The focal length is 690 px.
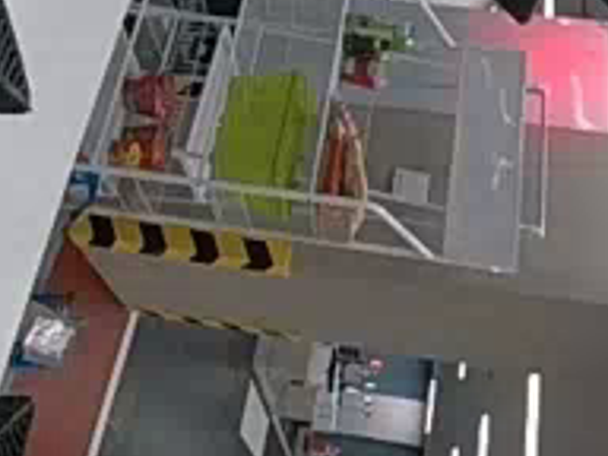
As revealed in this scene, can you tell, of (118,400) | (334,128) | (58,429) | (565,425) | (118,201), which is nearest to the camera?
(334,128)

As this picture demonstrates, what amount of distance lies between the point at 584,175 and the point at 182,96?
1374 millimetres

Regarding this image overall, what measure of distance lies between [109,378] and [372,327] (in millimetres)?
1329

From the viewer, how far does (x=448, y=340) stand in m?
2.666

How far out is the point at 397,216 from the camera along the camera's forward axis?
2390 millimetres

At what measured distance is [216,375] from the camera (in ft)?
16.879

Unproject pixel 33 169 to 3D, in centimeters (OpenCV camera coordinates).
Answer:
(-23.4, -5.0, 59.0)

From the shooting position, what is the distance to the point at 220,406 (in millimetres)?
5357

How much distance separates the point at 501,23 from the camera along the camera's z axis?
9.496 feet

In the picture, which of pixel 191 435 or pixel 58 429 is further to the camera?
pixel 191 435

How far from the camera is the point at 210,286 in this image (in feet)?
8.595

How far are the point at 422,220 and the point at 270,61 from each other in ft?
2.432

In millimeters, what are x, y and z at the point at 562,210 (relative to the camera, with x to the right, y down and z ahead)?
(861, -57, 2318)

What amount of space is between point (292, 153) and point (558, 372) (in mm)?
1601

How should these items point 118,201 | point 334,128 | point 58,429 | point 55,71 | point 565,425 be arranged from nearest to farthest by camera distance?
point 55,71 < point 334,128 < point 118,201 < point 58,429 < point 565,425

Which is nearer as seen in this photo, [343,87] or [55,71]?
[55,71]

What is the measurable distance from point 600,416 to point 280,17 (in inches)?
145.89

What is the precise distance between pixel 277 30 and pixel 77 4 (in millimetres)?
1618

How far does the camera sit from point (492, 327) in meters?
2.483

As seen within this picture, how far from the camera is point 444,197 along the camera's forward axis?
2.373 metres

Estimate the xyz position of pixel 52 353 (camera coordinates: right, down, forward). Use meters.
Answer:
(-0.799, 0.397, 2.146)

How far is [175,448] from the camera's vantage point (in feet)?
14.117

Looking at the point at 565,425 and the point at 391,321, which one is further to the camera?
the point at 565,425
